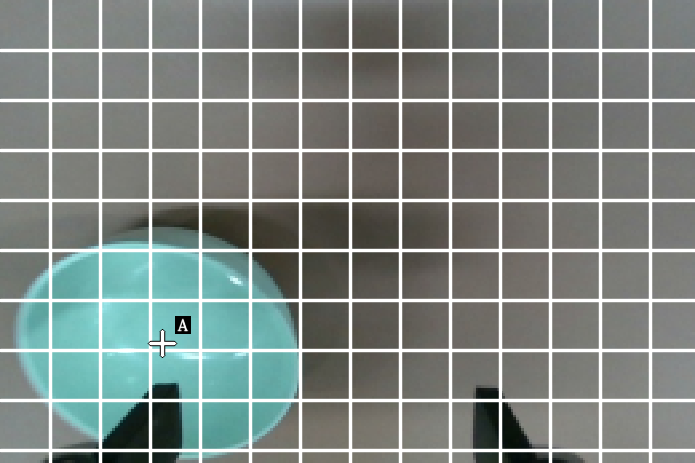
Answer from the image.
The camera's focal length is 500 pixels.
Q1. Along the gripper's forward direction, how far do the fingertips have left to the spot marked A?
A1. 5.1 inches

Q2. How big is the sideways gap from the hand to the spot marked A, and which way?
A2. 4.3 inches to the left

